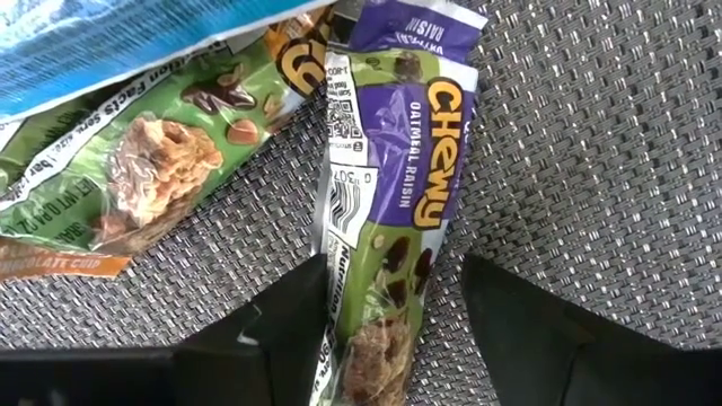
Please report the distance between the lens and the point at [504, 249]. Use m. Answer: 0.102
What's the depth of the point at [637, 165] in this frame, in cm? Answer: 9.3
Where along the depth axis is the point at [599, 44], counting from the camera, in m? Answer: 0.085
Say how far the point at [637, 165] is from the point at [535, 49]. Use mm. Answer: 41
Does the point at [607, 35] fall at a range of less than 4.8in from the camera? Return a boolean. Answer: true
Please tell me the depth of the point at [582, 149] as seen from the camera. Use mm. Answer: 92
